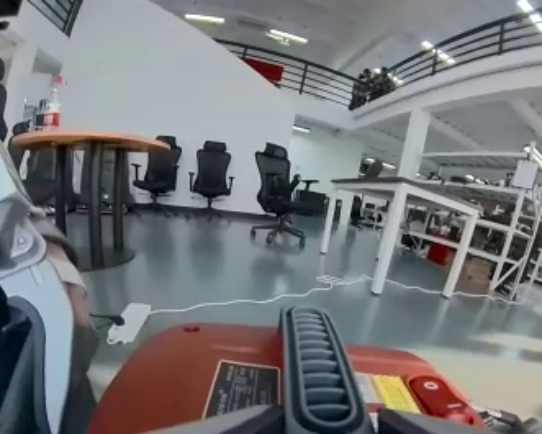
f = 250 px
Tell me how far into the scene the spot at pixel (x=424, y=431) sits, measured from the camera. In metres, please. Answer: 0.04 meters.
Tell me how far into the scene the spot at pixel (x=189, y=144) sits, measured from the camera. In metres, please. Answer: 3.89 meters.
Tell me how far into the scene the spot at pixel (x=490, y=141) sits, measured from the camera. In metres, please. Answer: 3.65 meters.
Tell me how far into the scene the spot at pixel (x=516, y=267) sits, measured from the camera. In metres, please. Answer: 2.00 meters.
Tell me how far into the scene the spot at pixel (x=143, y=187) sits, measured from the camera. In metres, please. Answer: 3.68 meters.
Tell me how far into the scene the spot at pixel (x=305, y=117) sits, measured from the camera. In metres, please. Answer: 5.51 meters.
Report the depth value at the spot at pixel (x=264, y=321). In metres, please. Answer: 0.96 meters.
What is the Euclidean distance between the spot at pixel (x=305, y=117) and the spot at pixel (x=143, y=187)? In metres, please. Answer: 3.59 meters.
